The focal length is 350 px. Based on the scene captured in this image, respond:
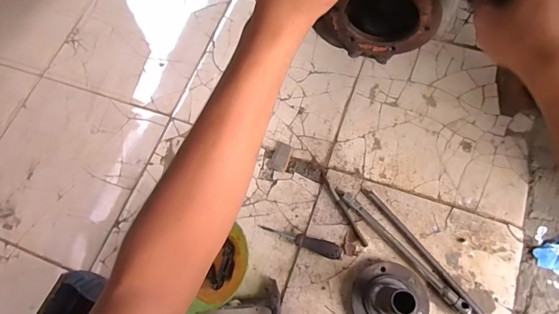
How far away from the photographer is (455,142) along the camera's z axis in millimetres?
740

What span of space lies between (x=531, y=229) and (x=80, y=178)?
94.1 centimetres

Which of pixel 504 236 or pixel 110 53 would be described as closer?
pixel 504 236

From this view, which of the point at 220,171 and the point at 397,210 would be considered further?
the point at 397,210

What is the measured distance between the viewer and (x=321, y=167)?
0.751 metres

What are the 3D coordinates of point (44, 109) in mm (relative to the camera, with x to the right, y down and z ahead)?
(-571, -116, 852)

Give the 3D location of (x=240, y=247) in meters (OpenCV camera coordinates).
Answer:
(-0.078, 0.181, 0.699)

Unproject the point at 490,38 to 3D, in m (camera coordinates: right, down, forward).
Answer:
(0.174, -0.098, 0.289)

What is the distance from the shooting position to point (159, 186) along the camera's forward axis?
0.290 metres

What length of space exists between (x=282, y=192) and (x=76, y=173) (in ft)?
1.555

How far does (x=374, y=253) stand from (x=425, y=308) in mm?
123

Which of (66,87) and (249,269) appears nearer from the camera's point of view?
(249,269)

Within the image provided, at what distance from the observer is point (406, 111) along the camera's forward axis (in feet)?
2.546

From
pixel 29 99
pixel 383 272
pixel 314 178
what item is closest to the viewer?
pixel 383 272

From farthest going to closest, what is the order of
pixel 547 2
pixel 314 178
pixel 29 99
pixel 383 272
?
pixel 29 99
pixel 314 178
pixel 383 272
pixel 547 2

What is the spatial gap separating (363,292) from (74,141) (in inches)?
28.12

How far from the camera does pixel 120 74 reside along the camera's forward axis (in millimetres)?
860

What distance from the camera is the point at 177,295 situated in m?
0.279

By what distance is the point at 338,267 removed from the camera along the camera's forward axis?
67.1 centimetres

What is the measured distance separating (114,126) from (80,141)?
0.278 feet

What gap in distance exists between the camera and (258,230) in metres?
0.718

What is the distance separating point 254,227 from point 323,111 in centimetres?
29.9

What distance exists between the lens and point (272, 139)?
0.790 meters
